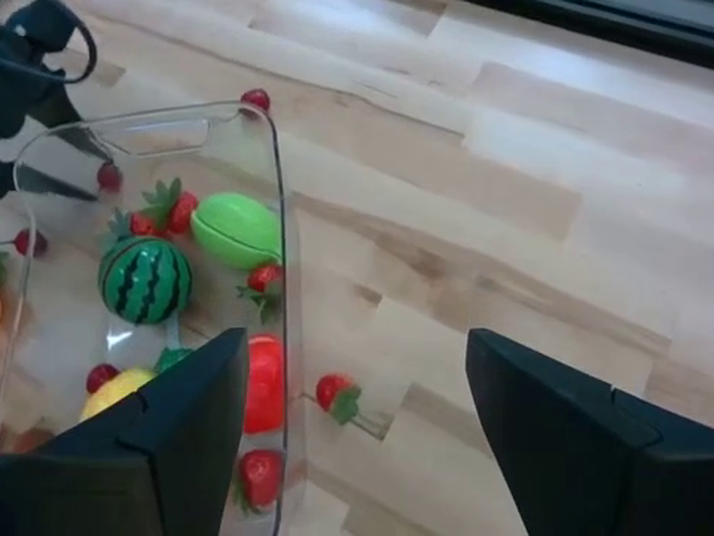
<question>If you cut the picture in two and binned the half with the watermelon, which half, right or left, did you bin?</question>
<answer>Left</answer>
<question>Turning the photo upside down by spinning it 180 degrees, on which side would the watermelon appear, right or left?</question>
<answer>Right</answer>
